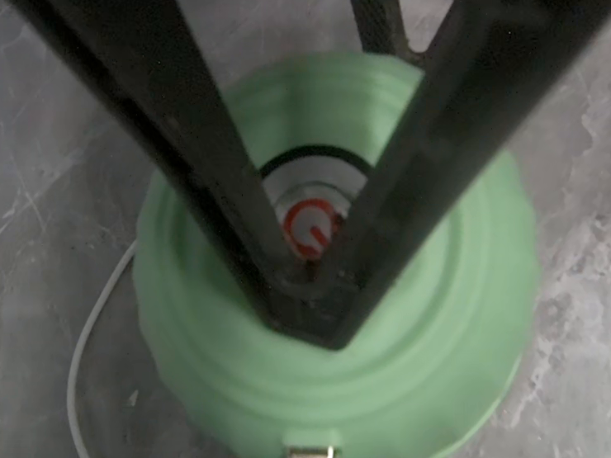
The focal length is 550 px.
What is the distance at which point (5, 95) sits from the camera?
269mm

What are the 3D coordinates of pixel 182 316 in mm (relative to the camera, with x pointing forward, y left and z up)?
(106, 24, -16)

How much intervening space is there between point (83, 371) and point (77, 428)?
2.0cm

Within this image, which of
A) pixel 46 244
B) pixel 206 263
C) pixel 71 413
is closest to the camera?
pixel 206 263

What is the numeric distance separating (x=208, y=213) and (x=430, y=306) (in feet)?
0.139

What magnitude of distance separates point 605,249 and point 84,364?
200 millimetres

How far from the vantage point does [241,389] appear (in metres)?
0.100

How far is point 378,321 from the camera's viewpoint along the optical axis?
0.324 ft

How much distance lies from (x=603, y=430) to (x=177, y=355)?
0.478 feet

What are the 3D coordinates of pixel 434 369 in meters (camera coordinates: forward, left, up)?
(0.097, -0.023, -0.023)

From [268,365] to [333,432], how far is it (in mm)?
16

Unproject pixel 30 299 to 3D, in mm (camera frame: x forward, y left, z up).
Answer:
(234, 115, -28)

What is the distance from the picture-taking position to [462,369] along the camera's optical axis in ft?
0.323

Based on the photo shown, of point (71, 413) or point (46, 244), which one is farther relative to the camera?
point (46, 244)

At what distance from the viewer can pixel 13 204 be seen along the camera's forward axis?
250 mm

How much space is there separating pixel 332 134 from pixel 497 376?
0.178ft

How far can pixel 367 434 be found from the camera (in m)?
0.096

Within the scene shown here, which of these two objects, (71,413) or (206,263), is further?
(71,413)

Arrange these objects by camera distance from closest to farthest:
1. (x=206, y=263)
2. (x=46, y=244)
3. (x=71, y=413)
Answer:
(x=206, y=263) < (x=71, y=413) < (x=46, y=244)

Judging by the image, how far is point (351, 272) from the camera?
0.081 meters

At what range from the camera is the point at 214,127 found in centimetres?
7.7

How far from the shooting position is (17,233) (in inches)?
9.63
